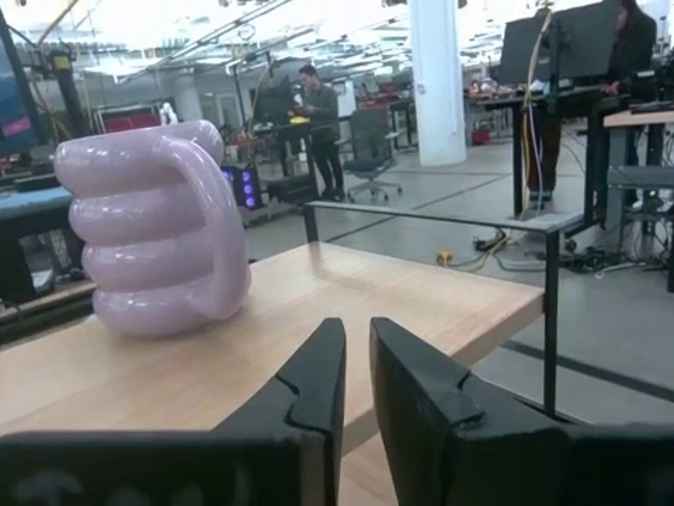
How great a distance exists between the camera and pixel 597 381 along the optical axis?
1.63m

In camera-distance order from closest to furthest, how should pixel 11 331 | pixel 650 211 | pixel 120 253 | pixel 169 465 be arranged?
pixel 169 465 < pixel 120 253 < pixel 11 331 < pixel 650 211

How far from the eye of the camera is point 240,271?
19.1cm

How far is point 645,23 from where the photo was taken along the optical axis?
8.053 feet

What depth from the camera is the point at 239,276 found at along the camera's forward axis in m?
0.19

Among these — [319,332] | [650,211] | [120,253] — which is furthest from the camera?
[650,211]

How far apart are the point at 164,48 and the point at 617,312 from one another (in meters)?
3.92

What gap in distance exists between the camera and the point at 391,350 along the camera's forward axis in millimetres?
90

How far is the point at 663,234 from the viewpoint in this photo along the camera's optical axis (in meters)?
2.67

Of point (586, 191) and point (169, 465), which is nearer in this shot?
point (169, 465)

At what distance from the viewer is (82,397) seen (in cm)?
19.5

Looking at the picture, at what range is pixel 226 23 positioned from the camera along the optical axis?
3.98 metres

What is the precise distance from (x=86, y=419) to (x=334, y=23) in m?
4.63

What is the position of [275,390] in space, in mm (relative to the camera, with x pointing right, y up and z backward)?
(-9, -21, -69)

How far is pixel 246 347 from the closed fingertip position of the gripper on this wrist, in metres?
0.12

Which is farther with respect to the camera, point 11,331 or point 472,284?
point 11,331

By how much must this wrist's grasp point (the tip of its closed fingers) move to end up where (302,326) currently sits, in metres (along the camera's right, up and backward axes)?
(-0.023, -0.020, -0.127)

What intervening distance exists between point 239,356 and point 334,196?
3.39 m

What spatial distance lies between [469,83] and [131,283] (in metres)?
5.13

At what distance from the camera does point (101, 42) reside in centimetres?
373.5

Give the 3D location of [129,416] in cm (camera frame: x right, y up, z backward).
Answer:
(-8.4, -6.6, -17.9)

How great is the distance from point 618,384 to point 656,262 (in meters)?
1.19

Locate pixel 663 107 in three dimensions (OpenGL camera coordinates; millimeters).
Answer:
(1594, 711, -2294)

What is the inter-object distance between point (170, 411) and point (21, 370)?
109 millimetres

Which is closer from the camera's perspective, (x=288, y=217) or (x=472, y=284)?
(x=472, y=284)

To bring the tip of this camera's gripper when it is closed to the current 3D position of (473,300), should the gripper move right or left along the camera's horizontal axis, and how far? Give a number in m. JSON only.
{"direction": "right", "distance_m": 0.065}

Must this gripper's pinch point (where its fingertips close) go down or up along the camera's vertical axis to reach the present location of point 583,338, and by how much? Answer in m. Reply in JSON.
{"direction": "down", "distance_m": 0.330}
